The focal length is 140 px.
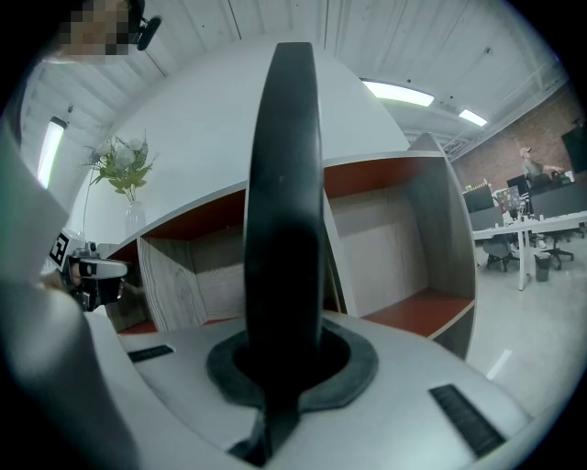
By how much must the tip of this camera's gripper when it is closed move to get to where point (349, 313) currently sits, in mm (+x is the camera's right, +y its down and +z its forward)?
(70, 36, 35)

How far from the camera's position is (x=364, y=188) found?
26.4cm

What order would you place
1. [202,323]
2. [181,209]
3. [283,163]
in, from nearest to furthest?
[283,163] < [181,209] < [202,323]

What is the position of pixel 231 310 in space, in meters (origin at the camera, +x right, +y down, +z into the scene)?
(-0.144, 0.170, 0.277)

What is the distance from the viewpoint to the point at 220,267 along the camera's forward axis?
11.29 inches

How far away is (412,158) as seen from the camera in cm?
15.6

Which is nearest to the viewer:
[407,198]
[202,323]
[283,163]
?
[283,163]

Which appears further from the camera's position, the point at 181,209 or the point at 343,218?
the point at 343,218

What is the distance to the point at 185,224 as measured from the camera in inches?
7.93

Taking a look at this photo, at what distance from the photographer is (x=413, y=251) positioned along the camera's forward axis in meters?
0.27

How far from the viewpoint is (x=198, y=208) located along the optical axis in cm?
16.7

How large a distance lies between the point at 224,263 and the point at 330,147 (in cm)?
37.3

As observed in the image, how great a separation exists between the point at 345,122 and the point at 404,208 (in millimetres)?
279

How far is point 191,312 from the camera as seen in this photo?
234mm

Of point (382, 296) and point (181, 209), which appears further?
point (382, 296)

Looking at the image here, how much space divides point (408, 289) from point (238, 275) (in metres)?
0.39

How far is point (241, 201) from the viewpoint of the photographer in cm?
18.9

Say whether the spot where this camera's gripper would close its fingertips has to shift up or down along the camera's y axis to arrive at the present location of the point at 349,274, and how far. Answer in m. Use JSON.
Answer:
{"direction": "down", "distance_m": 0.028}

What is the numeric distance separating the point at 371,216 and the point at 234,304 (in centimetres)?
36.0

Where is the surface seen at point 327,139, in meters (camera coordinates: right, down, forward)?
(0.082, -0.241, 0.304)

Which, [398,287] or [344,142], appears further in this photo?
[344,142]

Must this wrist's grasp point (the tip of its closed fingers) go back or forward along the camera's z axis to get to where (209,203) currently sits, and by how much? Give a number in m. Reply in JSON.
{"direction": "forward", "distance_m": 0.058}

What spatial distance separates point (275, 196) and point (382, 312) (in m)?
0.33

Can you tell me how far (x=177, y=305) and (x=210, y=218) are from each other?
0.19 metres

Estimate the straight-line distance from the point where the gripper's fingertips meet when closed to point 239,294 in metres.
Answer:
0.22

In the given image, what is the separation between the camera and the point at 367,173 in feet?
0.62

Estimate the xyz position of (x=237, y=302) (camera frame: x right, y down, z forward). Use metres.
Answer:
(-0.129, 0.148, 0.278)
